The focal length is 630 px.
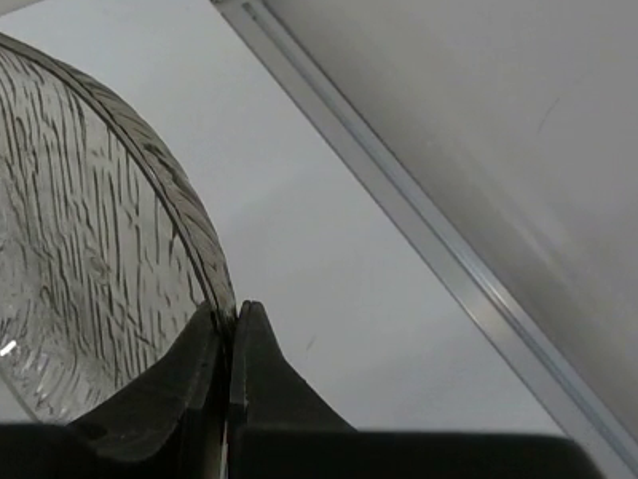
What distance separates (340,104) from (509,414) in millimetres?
286

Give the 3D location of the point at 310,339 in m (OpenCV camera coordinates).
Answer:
(-0.007, 0.069, 0.439)

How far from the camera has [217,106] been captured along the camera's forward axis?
0.509 m

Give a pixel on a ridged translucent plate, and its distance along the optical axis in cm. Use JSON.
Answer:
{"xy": [47, 248], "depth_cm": 18.6}

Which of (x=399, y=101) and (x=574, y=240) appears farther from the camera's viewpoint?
(x=399, y=101)

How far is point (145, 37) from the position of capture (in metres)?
0.526

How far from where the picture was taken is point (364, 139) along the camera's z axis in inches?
21.44

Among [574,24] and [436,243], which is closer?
[574,24]

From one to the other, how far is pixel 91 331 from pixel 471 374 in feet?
1.070

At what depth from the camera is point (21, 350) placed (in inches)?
7.98

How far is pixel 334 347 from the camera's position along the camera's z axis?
1.443ft

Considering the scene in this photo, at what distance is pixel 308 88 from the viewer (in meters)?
0.552

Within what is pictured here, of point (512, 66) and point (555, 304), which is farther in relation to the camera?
point (555, 304)

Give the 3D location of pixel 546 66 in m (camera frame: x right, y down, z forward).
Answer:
(0.144, -0.110, 0.412)

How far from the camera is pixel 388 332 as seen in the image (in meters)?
0.453

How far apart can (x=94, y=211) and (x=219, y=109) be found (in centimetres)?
35.6

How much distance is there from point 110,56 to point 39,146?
0.375 metres

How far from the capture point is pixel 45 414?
0.648ft
